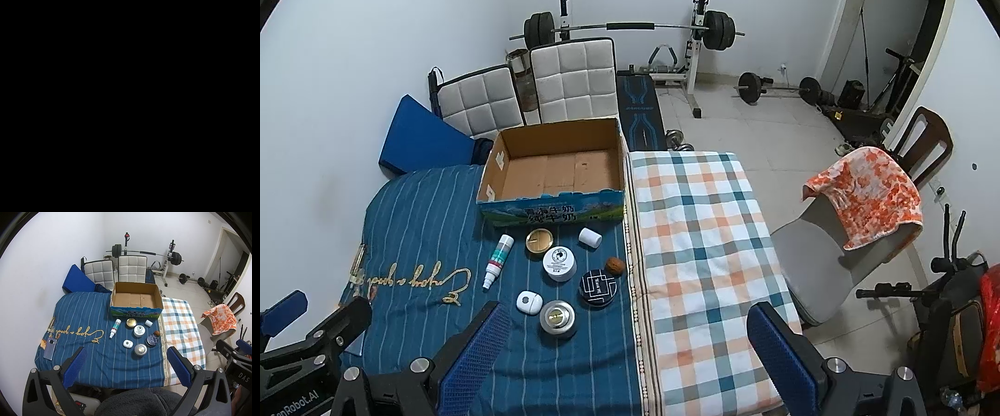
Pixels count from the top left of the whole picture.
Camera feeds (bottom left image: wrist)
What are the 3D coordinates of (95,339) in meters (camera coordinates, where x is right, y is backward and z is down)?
(-0.192, -0.571, 0.128)

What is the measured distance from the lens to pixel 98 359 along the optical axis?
1.648 feet

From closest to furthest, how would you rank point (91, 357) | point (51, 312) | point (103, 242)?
point (91, 357) < point (51, 312) < point (103, 242)

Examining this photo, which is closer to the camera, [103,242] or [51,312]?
[51,312]

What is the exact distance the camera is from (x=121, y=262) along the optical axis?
45.17 inches

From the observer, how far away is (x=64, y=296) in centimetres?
70.3

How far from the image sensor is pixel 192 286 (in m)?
2.205

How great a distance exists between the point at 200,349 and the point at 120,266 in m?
1.309

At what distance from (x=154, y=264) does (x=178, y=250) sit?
77.9 cm

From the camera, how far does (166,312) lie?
70.1 centimetres

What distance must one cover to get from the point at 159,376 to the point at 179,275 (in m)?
2.784

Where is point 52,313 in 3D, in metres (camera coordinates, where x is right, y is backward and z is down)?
(-0.604, -0.611, -0.043)

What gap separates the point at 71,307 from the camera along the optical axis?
2.163 feet

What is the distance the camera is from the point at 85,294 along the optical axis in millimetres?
756

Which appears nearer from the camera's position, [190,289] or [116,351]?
[116,351]

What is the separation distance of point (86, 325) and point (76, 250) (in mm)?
866

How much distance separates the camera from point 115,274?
2.216 meters

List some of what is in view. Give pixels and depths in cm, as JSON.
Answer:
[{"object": "blue striped cloth", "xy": [88, 314], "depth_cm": 66.2}, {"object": "silver round tin", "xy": [140, 349], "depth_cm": 50.4}, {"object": "open cardboard box", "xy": [136, 289], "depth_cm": 76.8}]
